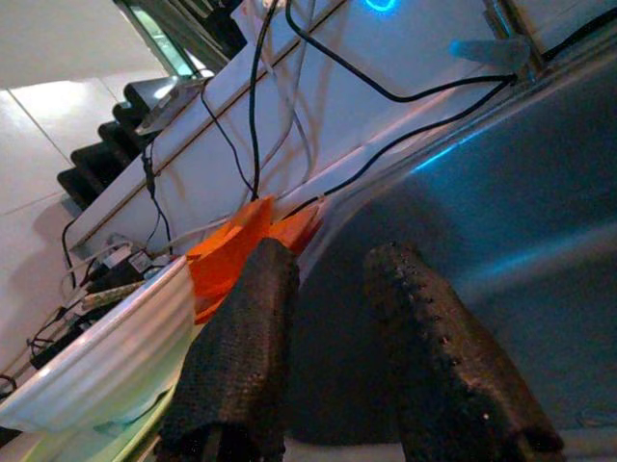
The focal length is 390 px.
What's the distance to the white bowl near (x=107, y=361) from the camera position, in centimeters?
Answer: 23.7 cm
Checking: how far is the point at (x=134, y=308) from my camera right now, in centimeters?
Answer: 24.3 cm
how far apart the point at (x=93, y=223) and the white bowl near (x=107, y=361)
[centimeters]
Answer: 68.9 cm
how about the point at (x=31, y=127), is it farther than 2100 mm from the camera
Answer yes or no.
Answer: no
